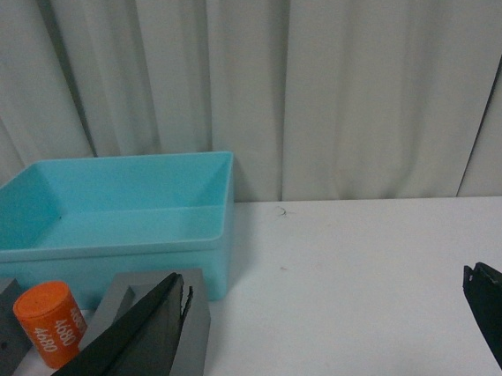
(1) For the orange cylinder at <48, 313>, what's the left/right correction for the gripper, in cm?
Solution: Left by 22.5 cm.
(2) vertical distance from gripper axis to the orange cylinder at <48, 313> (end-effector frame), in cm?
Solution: Down by 18.4 cm.
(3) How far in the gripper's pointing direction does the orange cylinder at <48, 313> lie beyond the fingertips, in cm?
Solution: 14.7 cm.
